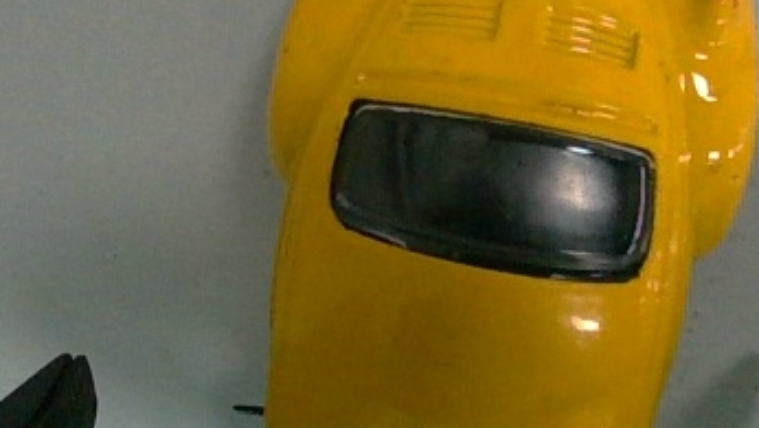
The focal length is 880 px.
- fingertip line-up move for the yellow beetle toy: Right 0.00 meters and up 0.02 meters
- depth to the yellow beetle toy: 0.07 meters
